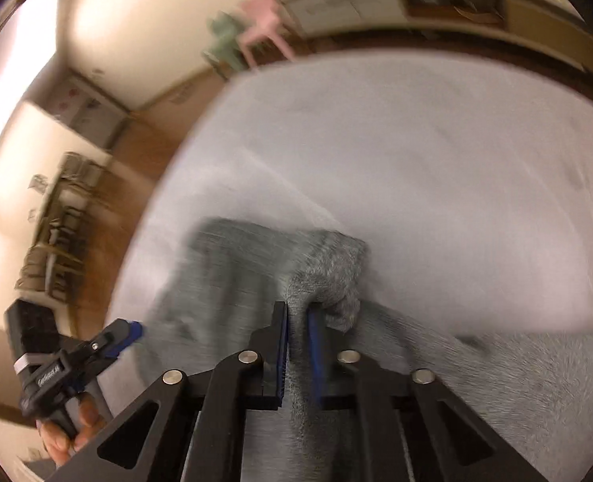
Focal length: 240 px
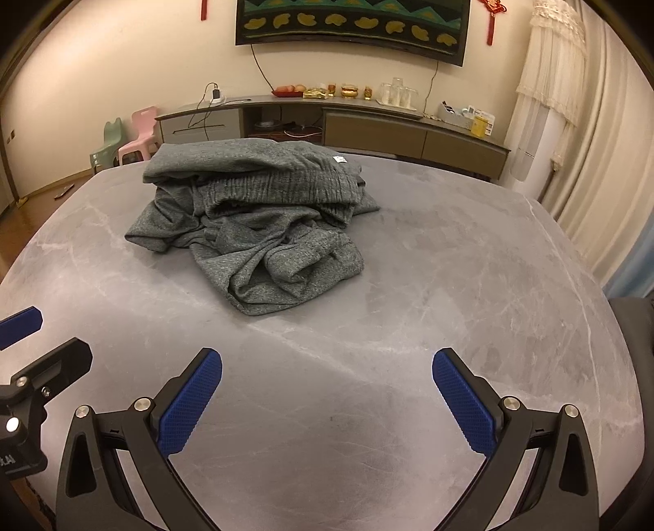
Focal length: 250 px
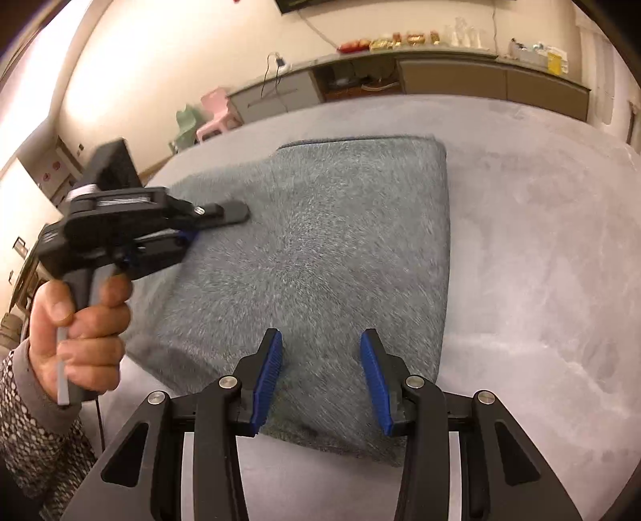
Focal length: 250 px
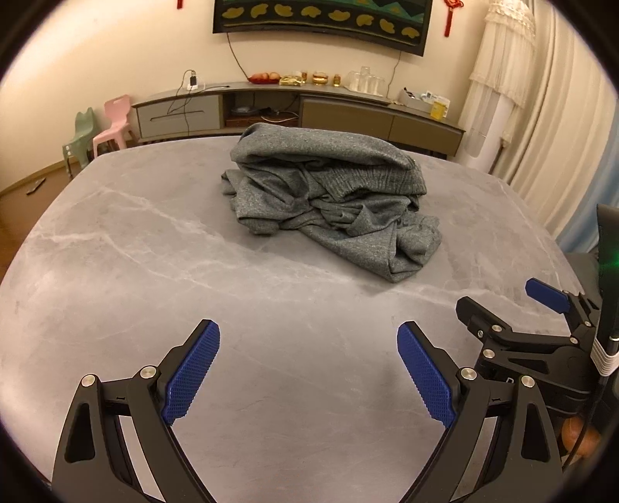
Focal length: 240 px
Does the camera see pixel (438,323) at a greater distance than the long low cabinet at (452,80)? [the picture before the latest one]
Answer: No.
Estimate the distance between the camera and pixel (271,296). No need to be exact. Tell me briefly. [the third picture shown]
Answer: Depth: 16 cm.
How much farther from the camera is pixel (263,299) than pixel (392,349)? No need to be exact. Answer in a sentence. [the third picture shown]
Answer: I'd say 4 cm.
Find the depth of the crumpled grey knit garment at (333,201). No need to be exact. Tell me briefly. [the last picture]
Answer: 27 cm or so.
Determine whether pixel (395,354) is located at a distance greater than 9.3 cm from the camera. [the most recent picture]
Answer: Yes.
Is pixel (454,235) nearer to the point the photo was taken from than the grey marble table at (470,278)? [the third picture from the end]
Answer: No.
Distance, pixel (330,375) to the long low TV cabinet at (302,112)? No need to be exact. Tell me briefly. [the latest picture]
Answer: Around 145 cm.
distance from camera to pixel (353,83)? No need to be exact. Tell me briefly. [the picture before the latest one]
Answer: Approximately 117 cm.
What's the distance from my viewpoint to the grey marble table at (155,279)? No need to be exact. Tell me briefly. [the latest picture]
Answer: Around 24 cm.
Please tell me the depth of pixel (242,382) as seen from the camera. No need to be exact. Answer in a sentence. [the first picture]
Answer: I'd say 7 cm.
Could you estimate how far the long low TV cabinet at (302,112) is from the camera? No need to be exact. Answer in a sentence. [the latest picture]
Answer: The long low TV cabinet at (302,112) sits about 126 cm away.
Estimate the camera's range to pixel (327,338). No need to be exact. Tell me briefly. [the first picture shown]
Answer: Somewhere near 9 cm.
